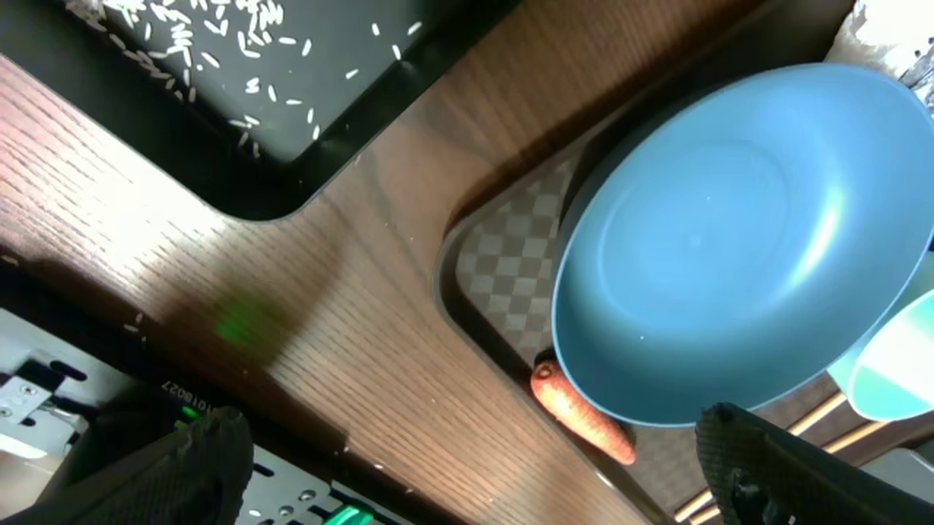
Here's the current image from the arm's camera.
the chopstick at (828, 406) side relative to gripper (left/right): Right
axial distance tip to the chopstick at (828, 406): 218 mm
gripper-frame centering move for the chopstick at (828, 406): 288 mm right, then 197 mm down
